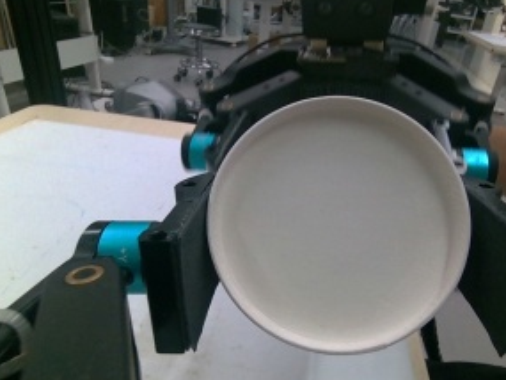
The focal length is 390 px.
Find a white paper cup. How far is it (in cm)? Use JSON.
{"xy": [338, 217], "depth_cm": 9.0}
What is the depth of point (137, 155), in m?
0.500
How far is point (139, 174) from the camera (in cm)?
45.8
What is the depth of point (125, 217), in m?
0.380
